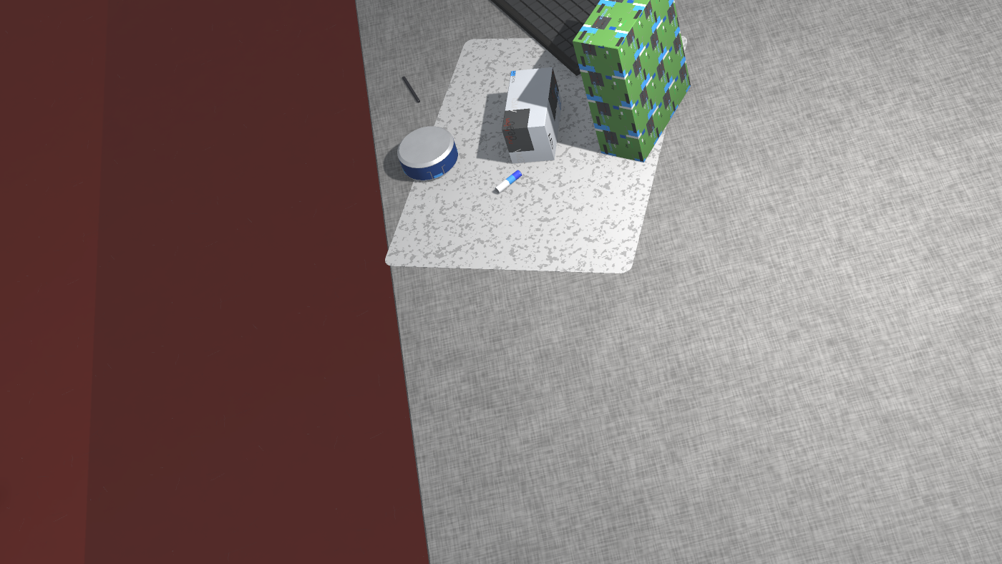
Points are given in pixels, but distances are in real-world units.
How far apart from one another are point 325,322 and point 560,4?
1.20 m

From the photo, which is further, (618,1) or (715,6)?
(715,6)

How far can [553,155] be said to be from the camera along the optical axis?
2.32 metres

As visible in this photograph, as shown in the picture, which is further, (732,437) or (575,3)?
(575,3)

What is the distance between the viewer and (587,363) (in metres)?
2.07

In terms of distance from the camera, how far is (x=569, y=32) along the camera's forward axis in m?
2.48

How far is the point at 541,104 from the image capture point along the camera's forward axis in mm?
2304

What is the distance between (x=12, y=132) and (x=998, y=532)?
10.164 ft

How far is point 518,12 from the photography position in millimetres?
2541

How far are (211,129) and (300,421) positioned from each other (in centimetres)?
100.8

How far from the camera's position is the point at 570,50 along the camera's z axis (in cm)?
244.9

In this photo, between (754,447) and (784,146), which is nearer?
(754,447)

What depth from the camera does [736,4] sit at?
8.059ft

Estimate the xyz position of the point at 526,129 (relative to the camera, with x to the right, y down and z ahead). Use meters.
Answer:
(0.036, -0.215, 2.284)

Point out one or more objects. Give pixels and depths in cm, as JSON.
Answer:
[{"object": "box", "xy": [632, 73], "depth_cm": 218.0}, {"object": "can", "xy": [427, 153], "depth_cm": 234.3}]

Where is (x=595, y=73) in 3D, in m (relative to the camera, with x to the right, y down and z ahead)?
(0.127, -0.281, 2.184)

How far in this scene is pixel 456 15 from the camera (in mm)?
2596

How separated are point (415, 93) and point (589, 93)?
36.9 cm
